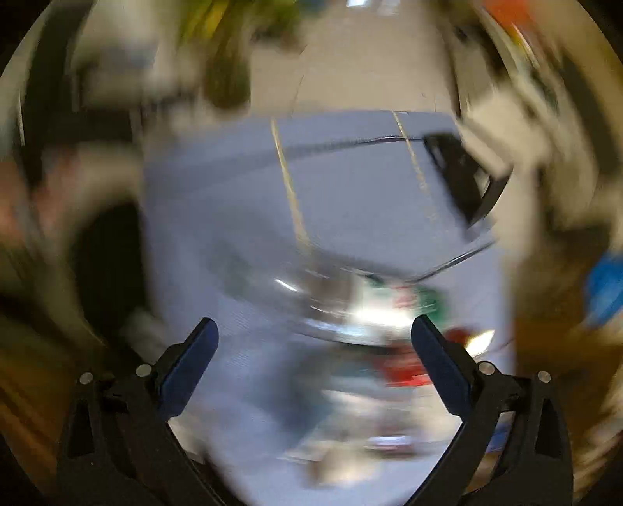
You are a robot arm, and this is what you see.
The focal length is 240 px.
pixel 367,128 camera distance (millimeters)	254
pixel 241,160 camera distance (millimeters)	220
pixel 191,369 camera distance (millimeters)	77
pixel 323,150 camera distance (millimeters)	239
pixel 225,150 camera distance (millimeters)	217
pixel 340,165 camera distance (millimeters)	242
